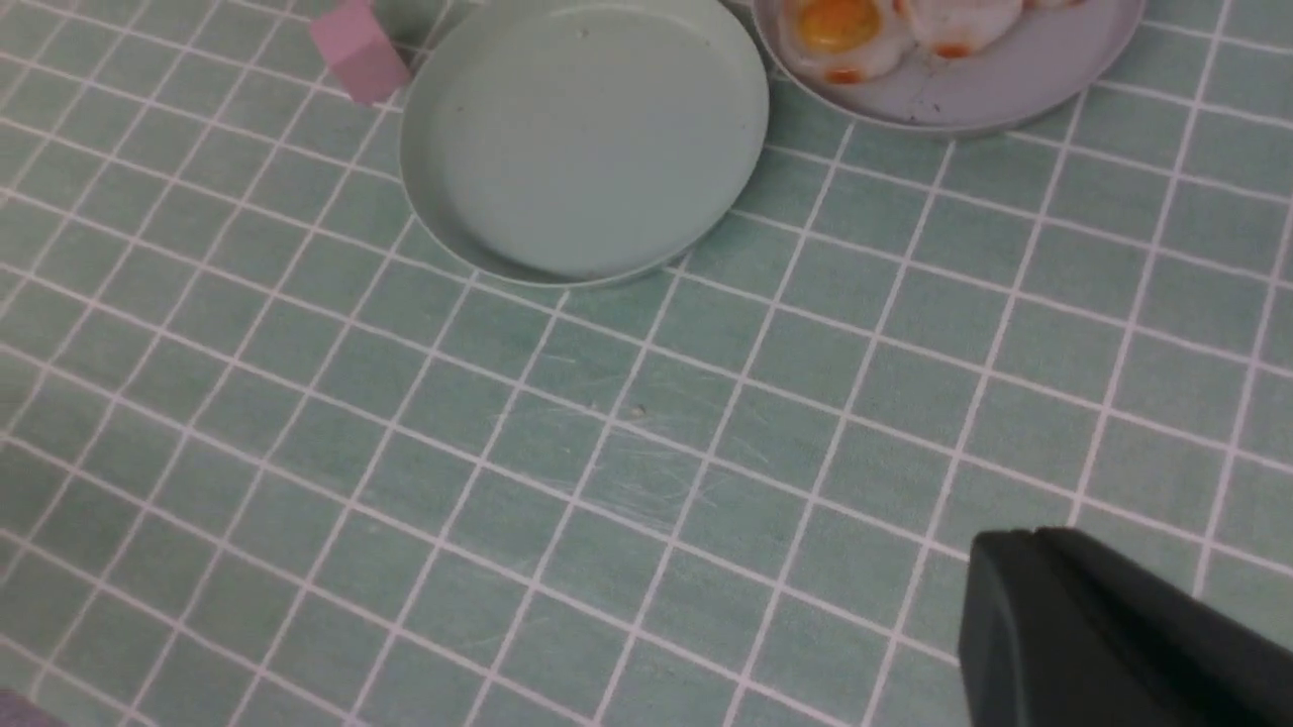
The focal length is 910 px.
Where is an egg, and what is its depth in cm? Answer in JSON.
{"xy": [846, 36], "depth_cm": 45.6}
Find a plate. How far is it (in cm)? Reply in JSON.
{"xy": [586, 122], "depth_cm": 47.5}
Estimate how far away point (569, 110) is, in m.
0.480
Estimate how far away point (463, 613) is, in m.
0.398
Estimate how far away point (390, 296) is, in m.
0.466
